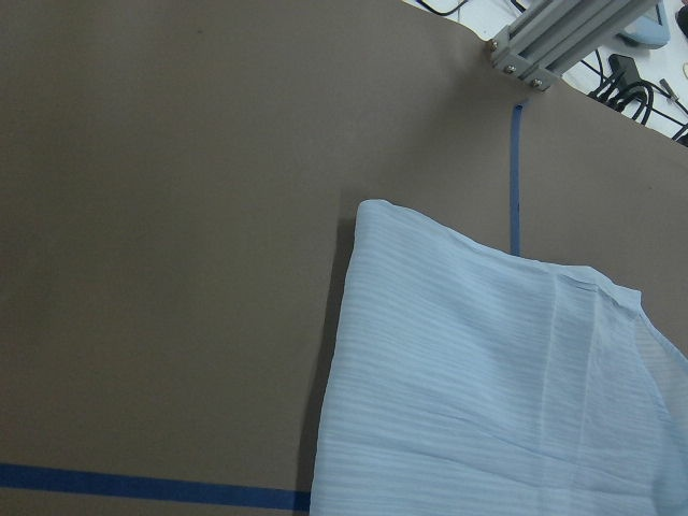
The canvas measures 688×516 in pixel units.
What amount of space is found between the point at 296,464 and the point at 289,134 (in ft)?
0.701

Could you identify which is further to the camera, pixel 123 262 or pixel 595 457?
pixel 595 457

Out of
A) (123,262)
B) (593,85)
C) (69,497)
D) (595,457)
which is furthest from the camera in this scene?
(593,85)

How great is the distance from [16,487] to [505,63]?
0.467 meters

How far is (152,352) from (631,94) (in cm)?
66.8

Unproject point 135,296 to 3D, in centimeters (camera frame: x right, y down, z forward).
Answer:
(-11.5, 1.9, 27.5)

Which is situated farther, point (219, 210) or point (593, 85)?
point (593, 85)

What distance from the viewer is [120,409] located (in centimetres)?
25.6

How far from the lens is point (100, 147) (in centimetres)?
29.0

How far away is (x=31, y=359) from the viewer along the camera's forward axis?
9.67 inches

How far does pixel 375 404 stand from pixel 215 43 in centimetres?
26.5

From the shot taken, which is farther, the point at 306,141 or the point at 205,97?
the point at 306,141

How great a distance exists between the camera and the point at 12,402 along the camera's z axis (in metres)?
0.237

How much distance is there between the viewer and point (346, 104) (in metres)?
0.377

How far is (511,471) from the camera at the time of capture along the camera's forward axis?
34.3 cm

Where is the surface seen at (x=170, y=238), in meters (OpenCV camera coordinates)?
(-0.101, -0.013, 0.292)

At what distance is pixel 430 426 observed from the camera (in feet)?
1.079

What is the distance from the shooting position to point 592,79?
705mm

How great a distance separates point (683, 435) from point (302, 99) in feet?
1.403

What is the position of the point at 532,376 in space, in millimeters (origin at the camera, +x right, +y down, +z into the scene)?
(142, 87, 377)

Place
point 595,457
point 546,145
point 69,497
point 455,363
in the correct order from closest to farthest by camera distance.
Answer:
point 69,497, point 455,363, point 595,457, point 546,145

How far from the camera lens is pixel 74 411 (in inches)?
9.72

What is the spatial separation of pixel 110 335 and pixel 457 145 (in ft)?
0.974
